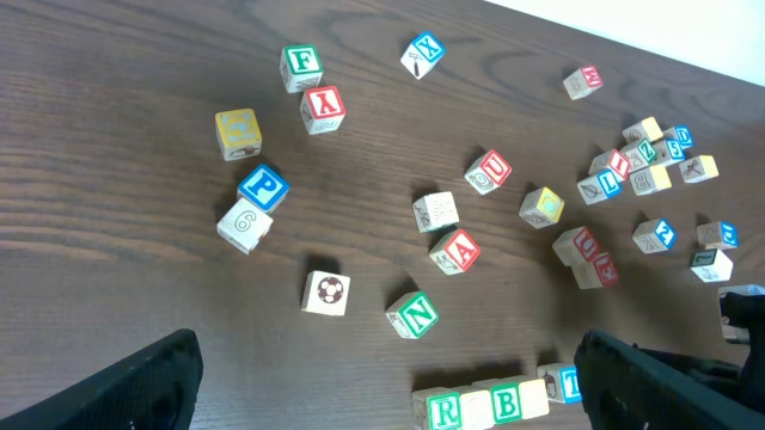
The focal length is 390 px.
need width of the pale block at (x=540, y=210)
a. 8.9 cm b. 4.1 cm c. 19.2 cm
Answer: b.
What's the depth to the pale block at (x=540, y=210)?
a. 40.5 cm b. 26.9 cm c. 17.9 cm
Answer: a.
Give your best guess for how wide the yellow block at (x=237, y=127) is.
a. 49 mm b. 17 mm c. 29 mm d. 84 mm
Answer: c.
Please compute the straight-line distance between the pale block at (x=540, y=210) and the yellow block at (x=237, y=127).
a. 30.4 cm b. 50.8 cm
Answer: a.
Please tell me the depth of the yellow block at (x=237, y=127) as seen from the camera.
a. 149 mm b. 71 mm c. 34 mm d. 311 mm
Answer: d.
